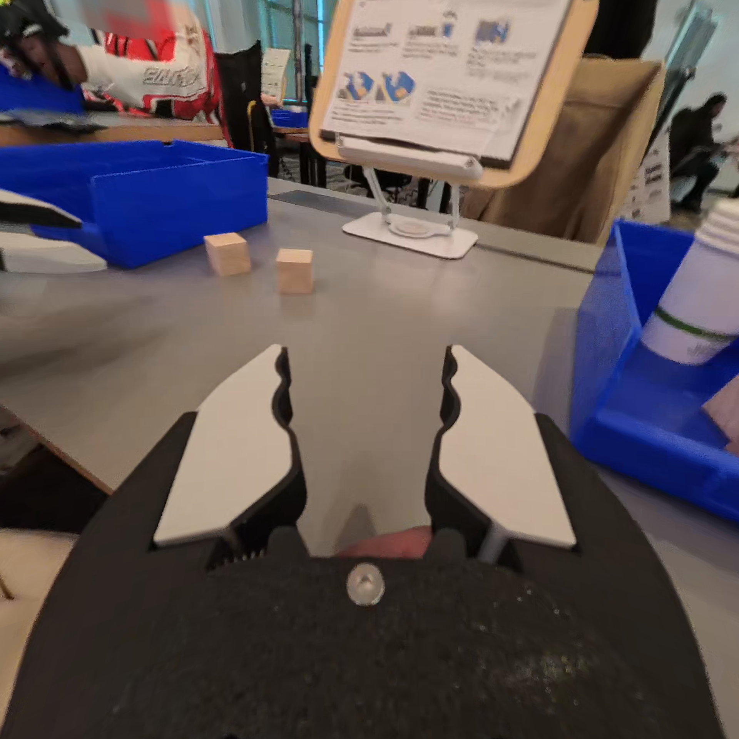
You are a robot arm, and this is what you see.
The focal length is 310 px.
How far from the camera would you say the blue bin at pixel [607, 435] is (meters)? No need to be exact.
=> Estimated at 0.19 meters.
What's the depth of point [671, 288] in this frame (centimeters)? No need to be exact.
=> Its depth is about 31 centimeters.
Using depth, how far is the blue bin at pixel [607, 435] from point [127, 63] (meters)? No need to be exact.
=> My estimate is 1.23 meters.
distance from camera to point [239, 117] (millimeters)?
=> It's 1365 millimeters away.
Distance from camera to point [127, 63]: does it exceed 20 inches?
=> yes
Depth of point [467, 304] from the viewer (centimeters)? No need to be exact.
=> Roughly 39 centimeters from the viewpoint.
